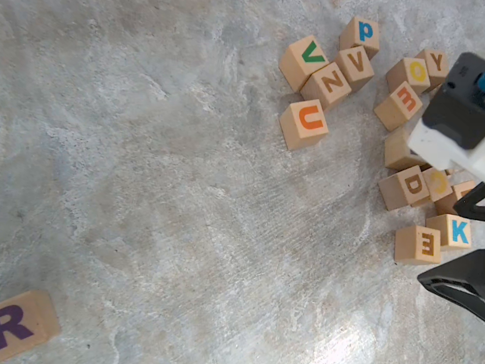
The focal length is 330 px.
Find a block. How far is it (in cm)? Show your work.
Location: (17, 324)
Edge pixels: (6, 299), (27, 349)
Apparent size = √((27 - 6)² + (349 - 299)²) = 54 px
Actual size ≈ 2.9 cm
Depth = focal length · actual size / apparent size = 330 · 2.9 / 54 = 17.7 cm
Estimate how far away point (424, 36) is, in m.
0.40
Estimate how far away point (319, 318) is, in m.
0.29
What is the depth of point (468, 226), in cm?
33.1
